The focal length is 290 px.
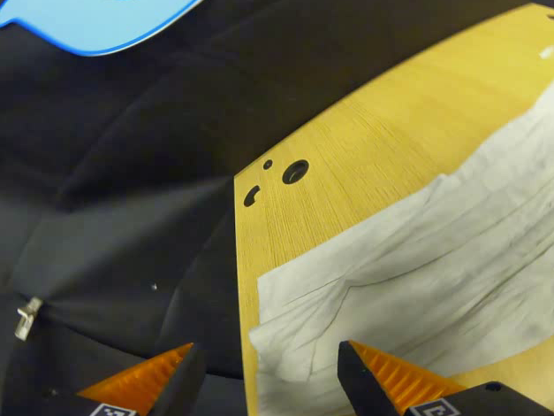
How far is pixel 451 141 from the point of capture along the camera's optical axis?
0.975ft

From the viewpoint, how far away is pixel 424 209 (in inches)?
9.96

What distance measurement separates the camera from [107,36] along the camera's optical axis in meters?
0.264

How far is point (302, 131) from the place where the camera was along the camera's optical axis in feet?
1.793

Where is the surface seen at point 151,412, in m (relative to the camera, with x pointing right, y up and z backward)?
(-0.042, -0.079, -0.065)

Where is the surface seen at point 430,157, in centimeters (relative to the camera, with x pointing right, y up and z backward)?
(18.8, 7.1, -30.5)

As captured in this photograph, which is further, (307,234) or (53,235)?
(53,235)

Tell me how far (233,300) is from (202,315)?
0.084 metres

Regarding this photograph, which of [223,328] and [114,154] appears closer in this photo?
[114,154]

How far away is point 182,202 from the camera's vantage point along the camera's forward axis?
0.575m

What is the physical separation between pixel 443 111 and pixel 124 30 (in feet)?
1.512

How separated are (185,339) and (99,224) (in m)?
0.337

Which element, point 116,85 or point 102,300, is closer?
point 116,85

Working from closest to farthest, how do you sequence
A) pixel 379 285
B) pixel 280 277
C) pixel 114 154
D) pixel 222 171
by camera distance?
pixel 379 285
pixel 280 277
pixel 114 154
pixel 222 171

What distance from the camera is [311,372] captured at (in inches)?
8.35

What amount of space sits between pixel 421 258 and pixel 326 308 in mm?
103

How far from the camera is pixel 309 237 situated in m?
0.352

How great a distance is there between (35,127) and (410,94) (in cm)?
63.9

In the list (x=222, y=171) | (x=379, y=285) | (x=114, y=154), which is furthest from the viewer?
(x=222, y=171)

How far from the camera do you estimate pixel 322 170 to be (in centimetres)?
43.0

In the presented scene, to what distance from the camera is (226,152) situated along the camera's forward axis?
0.539m

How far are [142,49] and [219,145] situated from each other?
25.3 centimetres

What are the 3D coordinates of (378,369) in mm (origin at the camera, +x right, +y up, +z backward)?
(46, -79, -99)
